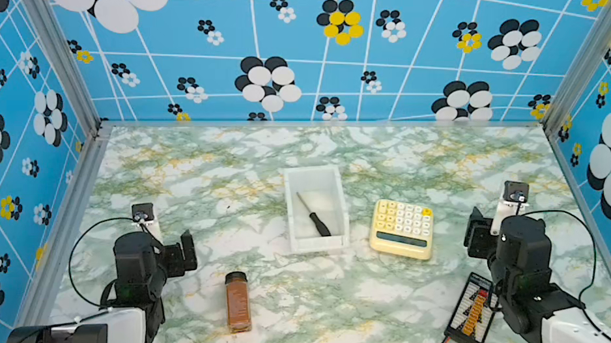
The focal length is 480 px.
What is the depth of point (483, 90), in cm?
119.3
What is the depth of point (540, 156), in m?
1.154
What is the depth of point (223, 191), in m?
1.098
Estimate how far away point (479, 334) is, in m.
0.871
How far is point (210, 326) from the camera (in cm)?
90.0
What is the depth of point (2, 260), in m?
0.907
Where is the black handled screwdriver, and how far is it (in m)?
(321, 228), 1.016 m
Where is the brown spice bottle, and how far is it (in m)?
(238, 288), 0.906 m
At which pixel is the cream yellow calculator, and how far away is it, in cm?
(404, 231), 100.1 cm
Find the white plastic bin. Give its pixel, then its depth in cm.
(317, 220), 103.3 cm
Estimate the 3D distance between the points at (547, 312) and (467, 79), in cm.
68.6
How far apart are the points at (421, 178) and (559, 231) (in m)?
0.308
